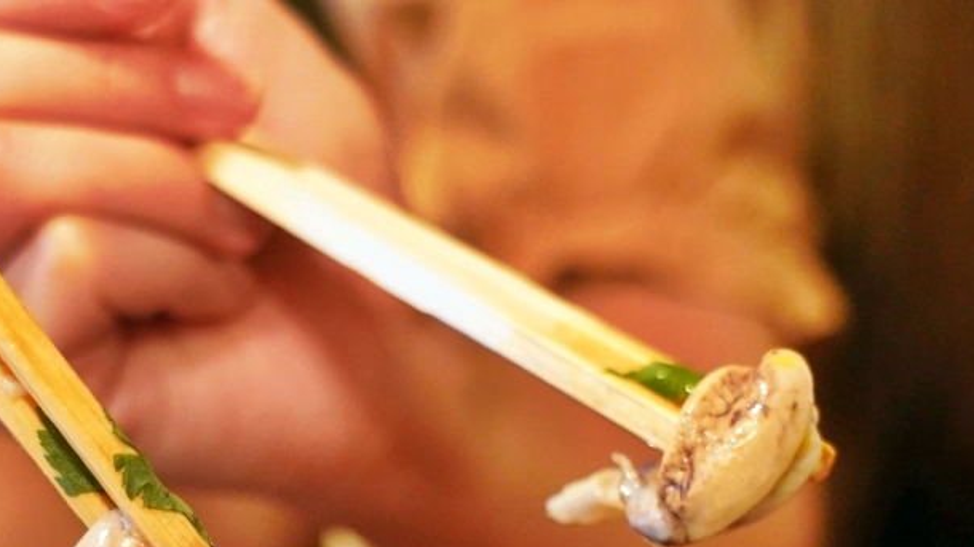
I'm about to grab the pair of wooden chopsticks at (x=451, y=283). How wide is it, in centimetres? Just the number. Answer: 1.1
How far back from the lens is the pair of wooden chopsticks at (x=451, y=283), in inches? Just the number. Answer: 16.0
